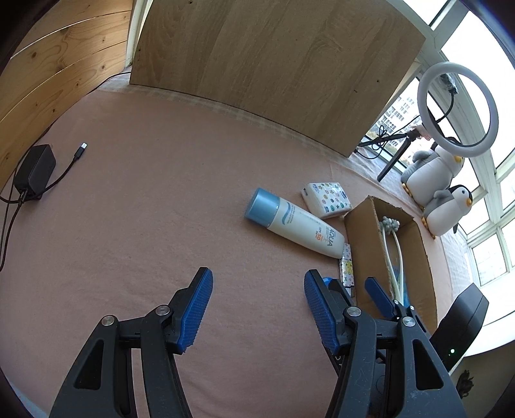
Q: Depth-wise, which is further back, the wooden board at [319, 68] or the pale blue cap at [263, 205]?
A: wooden board
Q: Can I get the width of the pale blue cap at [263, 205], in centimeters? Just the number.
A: 3.6
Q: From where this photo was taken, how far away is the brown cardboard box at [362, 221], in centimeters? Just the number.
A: 28.9
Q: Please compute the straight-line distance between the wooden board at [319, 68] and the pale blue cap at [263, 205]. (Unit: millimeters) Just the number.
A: 334
